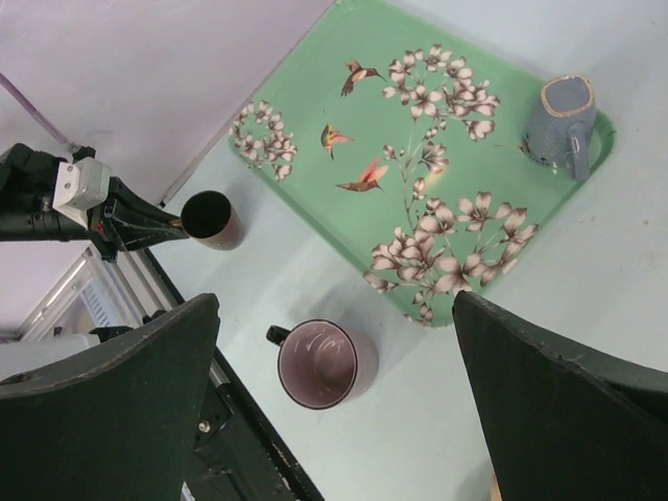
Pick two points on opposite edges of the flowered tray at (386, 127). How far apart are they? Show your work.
True span ≈ 31.2 cm
Opposite edges: (328, 240), (494, 57)
Apparent span = √((494 - 328)² + (240 - 57)²) = 247 px
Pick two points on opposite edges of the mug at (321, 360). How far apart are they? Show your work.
True span ≈ 10.9 cm
Opposite edges: (278, 373), (372, 345)
Apparent span = √((372 - 278)² + (373 - 345)²) = 98 px
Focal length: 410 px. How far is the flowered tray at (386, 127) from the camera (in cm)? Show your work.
Depth = focal length · true span / apparent span = 410 · 31.2 / 247 = 51.8 cm
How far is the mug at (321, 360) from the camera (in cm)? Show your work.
Depth = focal length · true span / apparent span = 410 · 10.9 / 98 = 45.6 cm
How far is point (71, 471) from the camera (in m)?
0.069
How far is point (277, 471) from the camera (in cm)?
48.8
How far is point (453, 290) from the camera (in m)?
0.461
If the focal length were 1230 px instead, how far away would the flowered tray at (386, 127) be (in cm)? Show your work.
Depth = focal length · true span / apparent span = 1230 · 31.2 / 247 = 155.4 cm
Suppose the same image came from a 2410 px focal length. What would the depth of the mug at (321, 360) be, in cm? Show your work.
Depth = focal length · true span / apparent span = 2410 · 10.9 / 98 = 268.1 cm
